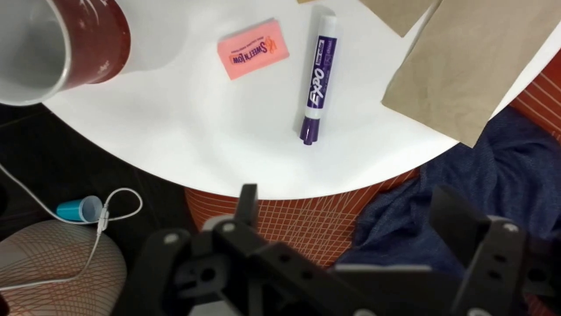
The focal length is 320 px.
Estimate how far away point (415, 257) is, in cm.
62.0
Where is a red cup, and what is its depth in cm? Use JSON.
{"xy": [67, 30], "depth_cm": 20.8}
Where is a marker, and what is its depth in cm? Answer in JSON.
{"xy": [326, 44], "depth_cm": 28.8}
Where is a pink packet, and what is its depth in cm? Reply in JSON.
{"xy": [252, 49], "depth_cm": 29.9}
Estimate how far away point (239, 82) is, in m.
0.312
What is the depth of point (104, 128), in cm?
32.6
